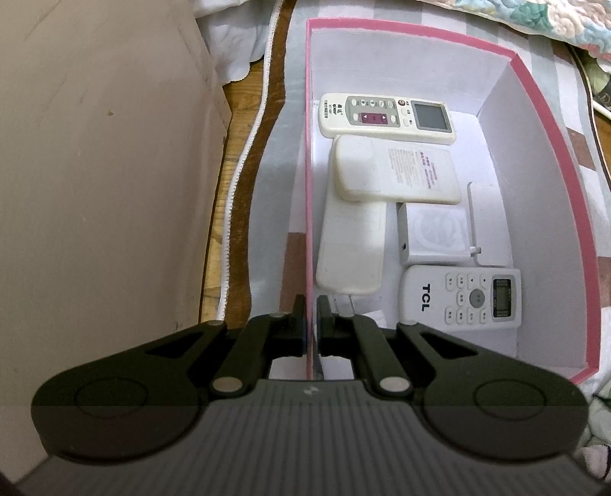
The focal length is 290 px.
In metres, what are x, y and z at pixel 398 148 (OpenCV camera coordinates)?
(0.077, -0.075, 0.231)

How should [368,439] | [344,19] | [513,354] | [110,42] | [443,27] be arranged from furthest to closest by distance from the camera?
[443,27] → [513,354] → [344,19] → [110,42] → [368,439]

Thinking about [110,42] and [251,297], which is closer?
[110,42]

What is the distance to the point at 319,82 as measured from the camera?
257 mm

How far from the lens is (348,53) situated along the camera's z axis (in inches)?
8.64

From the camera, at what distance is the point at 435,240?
0.699ft

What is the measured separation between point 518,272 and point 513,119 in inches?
5.87

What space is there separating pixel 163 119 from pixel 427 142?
240mm

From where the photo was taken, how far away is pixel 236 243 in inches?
9.78

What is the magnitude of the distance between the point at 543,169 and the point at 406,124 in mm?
141

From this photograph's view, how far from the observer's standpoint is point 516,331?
21.2cm

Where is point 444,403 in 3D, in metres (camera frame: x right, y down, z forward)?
(0.029, 0.037, 0.049)

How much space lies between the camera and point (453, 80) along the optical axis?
9.30 inches

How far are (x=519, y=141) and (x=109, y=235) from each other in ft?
1.080

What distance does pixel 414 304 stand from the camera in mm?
211

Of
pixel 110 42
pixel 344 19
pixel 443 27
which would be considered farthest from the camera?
pixel 443 27

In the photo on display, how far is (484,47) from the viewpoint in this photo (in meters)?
0.184

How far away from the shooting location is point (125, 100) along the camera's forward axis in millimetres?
117

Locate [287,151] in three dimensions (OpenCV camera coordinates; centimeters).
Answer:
(-2.2, -8.2, 26.9)

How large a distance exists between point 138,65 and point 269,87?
0.649 ft

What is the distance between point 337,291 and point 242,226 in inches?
4.04

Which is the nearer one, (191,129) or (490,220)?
(191,129)

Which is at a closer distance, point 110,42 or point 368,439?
point 368,439
